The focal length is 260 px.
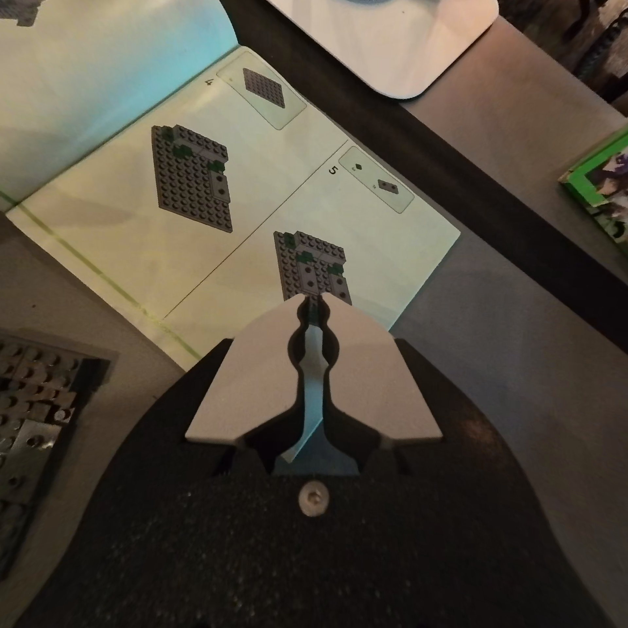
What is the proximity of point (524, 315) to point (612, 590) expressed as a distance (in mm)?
159

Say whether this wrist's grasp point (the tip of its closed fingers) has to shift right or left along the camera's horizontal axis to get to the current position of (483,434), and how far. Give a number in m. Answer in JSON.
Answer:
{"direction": "right", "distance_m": 0.041}

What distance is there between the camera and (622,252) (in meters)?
0.197

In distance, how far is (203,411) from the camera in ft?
0.229

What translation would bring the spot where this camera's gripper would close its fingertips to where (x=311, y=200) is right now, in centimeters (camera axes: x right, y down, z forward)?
(-0.1, -6.4, 2.3)

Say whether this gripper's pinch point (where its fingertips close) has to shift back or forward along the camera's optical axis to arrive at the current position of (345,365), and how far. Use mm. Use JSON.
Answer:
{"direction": "back", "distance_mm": 60}

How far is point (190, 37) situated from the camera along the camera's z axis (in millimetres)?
162

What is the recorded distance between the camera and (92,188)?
14.7cm

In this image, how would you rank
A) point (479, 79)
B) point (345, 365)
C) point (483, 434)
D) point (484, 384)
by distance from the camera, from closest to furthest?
point (483, 434)
point (345, 365)
point (484, 384)
point (479, 79)

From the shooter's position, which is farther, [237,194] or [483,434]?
[237,194]

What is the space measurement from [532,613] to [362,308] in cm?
12.9

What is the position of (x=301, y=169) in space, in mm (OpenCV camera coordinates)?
(-8, -93, 170)

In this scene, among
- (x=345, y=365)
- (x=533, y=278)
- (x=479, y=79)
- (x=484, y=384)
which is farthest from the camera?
(x=479, y=79)

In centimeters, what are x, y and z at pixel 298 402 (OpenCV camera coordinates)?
(-0.4, 2.4, 7.2)

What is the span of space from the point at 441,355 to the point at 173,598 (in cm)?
15.8

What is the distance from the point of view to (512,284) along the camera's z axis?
0.586 ft

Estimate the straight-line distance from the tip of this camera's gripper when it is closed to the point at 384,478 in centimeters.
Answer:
10.2

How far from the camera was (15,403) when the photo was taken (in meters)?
0.124

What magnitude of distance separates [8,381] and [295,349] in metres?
0.141

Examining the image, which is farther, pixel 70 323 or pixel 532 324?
pixel 532 324

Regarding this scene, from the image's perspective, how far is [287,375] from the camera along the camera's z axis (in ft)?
0.265

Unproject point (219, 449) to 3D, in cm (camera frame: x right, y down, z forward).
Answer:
(-2.2, 3.2, 6.2)

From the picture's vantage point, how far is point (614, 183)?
17.6cm

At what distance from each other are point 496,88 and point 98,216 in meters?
0.302

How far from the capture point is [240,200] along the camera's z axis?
0.523 feet

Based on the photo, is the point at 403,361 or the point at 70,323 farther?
the point at 70,323

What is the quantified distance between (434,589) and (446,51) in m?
0.313
